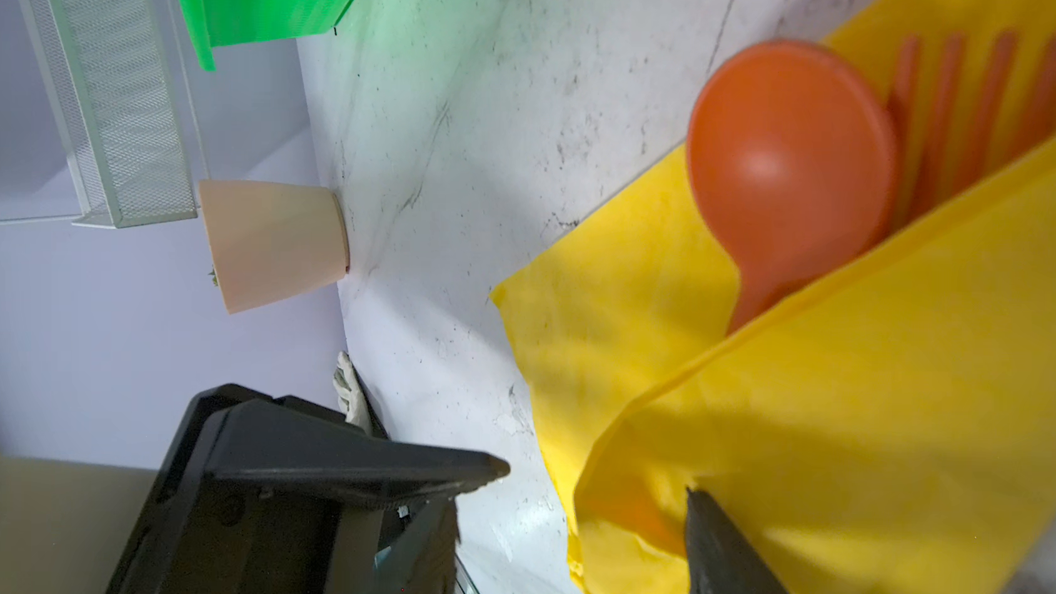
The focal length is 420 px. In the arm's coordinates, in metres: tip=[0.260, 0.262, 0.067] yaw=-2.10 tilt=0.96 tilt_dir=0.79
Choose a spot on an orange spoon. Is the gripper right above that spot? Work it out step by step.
Orange spoon: at (794, 167)
Where the gripper would land: (618, 479)
Offset right in the image ≈ 0.025 m
Offset up in the image ≈ 0.072 m
Image right, in the arm's axes = (cos(yaw), sin(yaw)) = (cos(-2.10), sin(-2.10)) = (-0.505, -0.863)
Image up, in the arm's axes = (-sin(yaw), cos(yaw)) = (0.863, -0.505)
Move = offset right × image right + offset up × image up = 0.025 × (-0.505, -0.863) + 0.072 × (0.863, -0.505) = (0.050, -0.058) m
New position = tip + move = (0.260, 0.262) + (0.050, -0.058) = (0.310, 0.204) m
Distance to move = √(0.050² + (-0.058)²) = 0.077 m
Lined up (within 0.02 m)? 0.077 ≥ 0.02, so no
